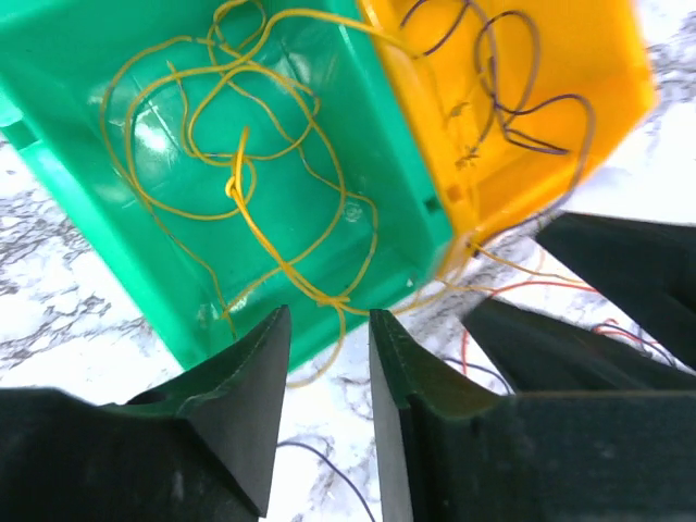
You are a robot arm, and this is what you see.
camera to point (356,206) distance pls
Options: 46 cm | 87 cm | 13 cm | 24 cm
24 cm
i need the depth for point (571,427)
Options: 7 cm | 3 cm
3 cm
Depth estimate for point (280,144), please.
Options: 5 cm | 10 cm | 22 cm
22 cm
What is the distance between point (356,206) and point (554,486), measured point to point?
Options: 22 cm | 38 cm | 68 cm
22 cm
